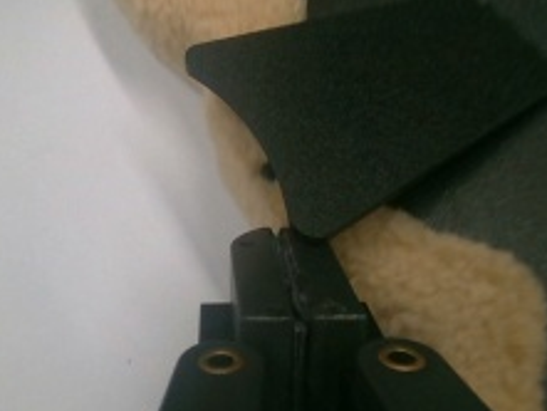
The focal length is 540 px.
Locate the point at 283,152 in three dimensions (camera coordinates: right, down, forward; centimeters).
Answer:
(0.1, -0.9, 9.1)

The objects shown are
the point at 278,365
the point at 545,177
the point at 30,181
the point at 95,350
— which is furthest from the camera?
the point at 30,181

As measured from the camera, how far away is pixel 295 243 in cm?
9.2

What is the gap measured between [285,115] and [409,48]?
0.093 ft

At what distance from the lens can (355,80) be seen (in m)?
0.098

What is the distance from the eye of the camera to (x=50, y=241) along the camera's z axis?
144 mm

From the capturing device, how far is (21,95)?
0.549 feet

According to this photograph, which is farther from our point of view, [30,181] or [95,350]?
[30,181]

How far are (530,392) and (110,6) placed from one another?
0.545ft

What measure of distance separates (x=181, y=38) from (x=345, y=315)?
9.3cm

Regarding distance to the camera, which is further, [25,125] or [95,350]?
[25,125]

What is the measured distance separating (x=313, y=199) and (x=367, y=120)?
17mm

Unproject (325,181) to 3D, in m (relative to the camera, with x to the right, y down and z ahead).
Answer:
(0.008, -0.004, 0.090)

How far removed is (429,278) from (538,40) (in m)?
0.054

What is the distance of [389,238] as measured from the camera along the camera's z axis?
9.8cm

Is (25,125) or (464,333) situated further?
(25,125)

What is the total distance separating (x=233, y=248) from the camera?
9.8 centimetres

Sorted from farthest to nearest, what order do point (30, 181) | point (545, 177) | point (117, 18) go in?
point (117, 18) > point (30, 181) > point (545, 177)

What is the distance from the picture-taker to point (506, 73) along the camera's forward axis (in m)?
0.103

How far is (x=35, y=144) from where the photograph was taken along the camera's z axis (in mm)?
159

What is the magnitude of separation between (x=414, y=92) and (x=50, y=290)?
10.2cm

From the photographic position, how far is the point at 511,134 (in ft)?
0.335

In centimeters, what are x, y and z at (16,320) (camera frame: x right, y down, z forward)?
(-6.8, 3.0, 13.5)
